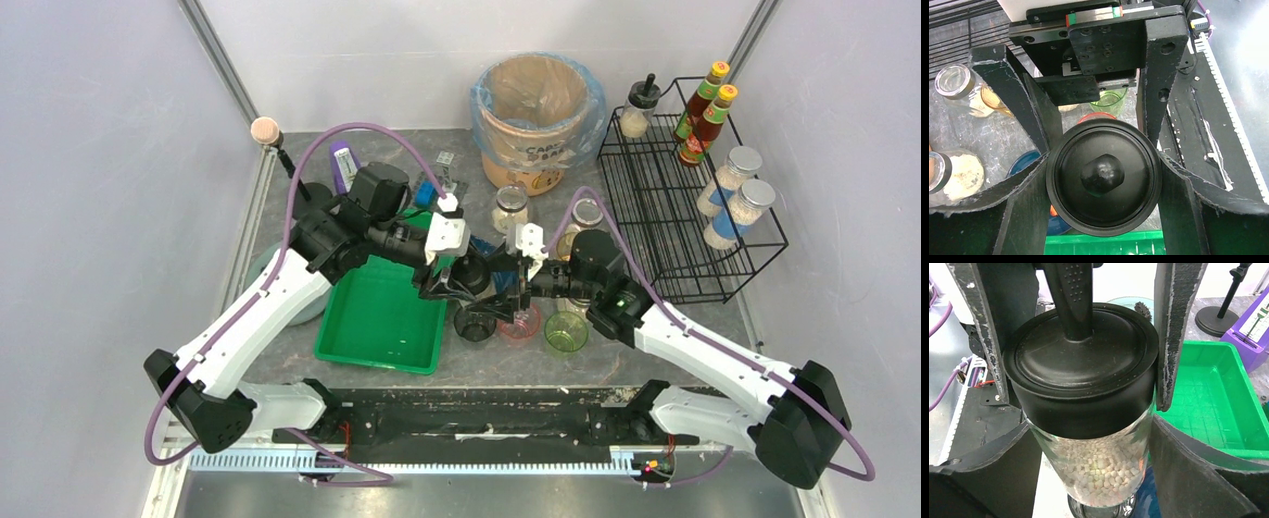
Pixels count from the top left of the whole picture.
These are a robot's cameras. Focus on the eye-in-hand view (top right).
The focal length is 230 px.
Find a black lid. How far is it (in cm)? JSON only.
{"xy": [1102, 178], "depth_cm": 10.8}
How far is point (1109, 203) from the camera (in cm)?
11.4
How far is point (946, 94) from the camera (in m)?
0.41
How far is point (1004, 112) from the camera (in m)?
0.49
